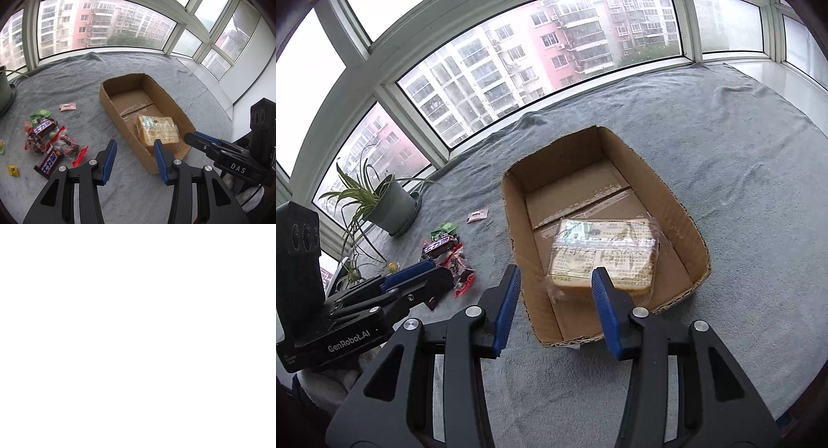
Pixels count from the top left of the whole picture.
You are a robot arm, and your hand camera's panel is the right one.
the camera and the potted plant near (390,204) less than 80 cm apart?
yes

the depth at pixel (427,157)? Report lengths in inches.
20.1 in

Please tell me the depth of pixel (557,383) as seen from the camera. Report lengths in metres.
0.181 m

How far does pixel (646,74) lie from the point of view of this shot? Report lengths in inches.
18.8 in

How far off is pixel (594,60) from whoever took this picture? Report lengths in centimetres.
47.3 cm

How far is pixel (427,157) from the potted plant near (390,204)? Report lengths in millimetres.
174 mm

